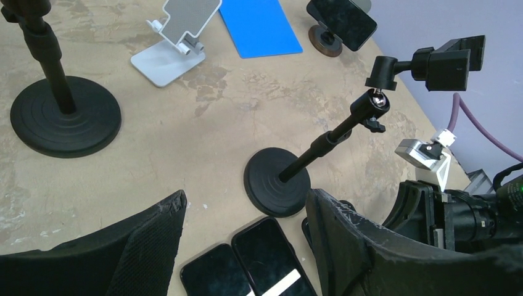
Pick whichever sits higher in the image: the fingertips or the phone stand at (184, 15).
the phone stand at (184, 15)

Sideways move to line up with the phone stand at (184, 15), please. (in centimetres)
left 10.6

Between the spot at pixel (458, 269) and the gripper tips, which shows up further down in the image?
the spot at pixel (458, 269)

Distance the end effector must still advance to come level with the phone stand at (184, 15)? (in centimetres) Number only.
30.9

